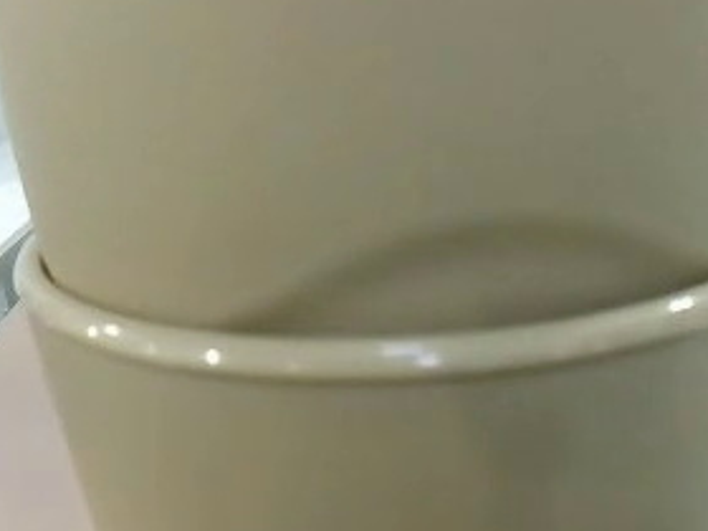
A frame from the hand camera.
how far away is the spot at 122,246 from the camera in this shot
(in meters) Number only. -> 0.064
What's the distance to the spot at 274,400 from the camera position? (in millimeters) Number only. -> 61
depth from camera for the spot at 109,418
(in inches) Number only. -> 2.7
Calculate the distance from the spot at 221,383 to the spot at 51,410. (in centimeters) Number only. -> 66.1
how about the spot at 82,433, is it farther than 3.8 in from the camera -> no
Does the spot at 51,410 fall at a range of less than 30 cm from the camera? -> no
